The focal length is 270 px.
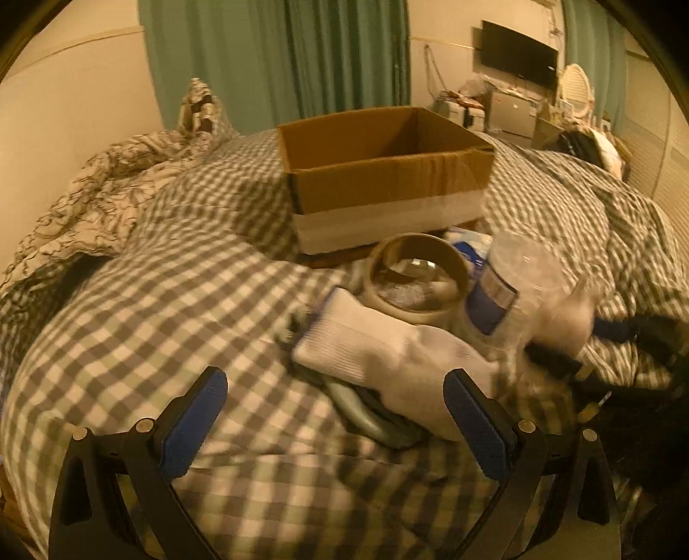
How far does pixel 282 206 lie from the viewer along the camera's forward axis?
1.104ft

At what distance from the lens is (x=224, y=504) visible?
0.079 metres

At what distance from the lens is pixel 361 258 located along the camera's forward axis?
10.79 inches

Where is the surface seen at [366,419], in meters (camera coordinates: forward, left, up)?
(0.151, -0.020, -0.077)

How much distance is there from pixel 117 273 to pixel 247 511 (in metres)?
0.184

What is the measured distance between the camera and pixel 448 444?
0.453 ft

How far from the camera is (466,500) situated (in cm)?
9.8

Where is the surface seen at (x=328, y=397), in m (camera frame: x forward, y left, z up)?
(0.161, 0.004, -0.065)

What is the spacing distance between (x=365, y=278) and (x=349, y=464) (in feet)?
0.423

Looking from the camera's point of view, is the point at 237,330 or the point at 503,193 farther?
the point at 503,193

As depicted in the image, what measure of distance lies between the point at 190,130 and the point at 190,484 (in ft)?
2.172

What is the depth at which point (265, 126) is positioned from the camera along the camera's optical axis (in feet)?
4.196

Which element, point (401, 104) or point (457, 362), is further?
point (401, 104)

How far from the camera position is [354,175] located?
0.200m

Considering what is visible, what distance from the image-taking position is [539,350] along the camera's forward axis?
0.120 meters

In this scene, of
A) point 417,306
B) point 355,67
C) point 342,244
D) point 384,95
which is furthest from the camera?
point 384,95

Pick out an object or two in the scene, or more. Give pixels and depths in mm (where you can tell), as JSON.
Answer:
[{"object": "open cardboard box", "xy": [383, 181], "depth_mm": 209}, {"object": "TV", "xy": [519, 65]}, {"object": "tape roll", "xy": [416, 278], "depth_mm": 207}, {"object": "clear plastic jar", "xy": [513, 284]}, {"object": "white sock", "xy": [388, 353], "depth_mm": 148}, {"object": "rumpled floral duvet", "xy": [95, 190]}]

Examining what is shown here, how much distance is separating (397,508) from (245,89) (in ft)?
5.064
